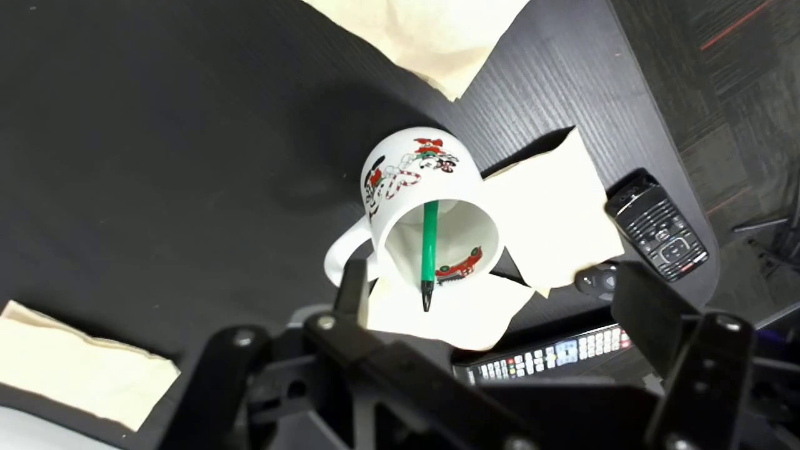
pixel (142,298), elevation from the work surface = 0.0 centimeters
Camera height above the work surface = 35.4 centimeters
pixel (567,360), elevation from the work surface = 2.5 centimeters
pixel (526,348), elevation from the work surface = 2.1 centimeters
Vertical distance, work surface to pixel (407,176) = 7.9 centimeters
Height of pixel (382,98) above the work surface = 0.0 centimeters
